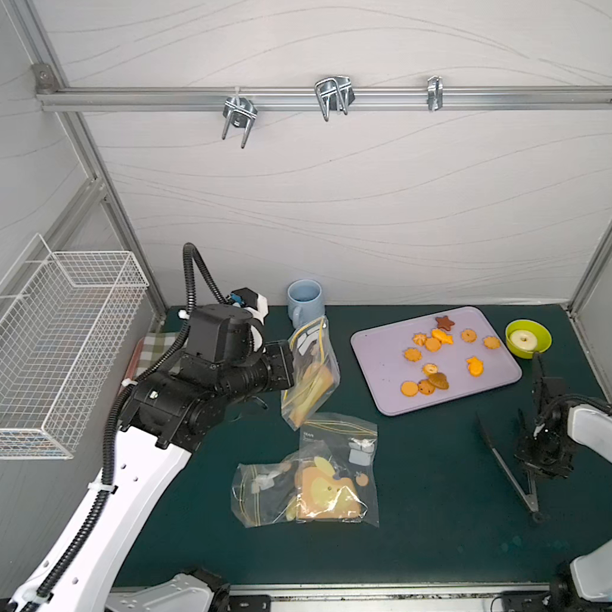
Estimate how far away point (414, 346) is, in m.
1.144
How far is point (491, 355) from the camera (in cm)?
113.4
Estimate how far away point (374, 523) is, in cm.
86.3
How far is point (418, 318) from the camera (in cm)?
116.1
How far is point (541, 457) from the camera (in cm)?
79.8
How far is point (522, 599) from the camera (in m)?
0.769
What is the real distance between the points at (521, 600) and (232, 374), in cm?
65.0
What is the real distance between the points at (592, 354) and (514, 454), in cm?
53.3
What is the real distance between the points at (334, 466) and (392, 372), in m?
0.301
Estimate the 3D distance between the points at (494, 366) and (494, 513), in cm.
37.7
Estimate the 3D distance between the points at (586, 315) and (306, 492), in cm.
93.5
